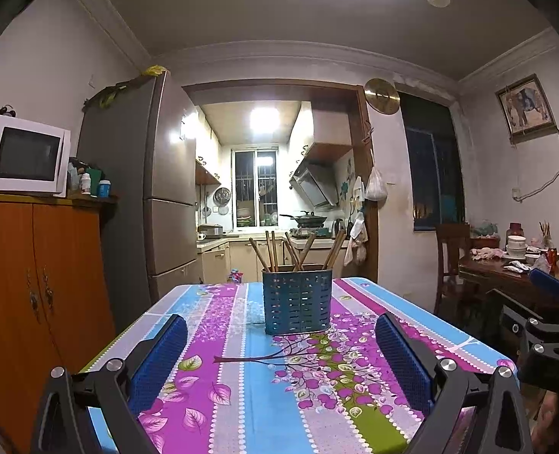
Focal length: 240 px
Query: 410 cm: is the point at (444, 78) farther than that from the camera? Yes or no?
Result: No.
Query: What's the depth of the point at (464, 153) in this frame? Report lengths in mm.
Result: Its depth is about 1831 mm.
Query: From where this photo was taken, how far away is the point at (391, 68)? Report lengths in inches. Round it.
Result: Roughly 66 in.
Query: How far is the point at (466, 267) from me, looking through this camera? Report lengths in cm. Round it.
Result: That's 92 cm.
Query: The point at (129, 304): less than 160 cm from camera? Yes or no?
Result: Yes.
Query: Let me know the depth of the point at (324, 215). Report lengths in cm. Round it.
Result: Depth: 294 cm.
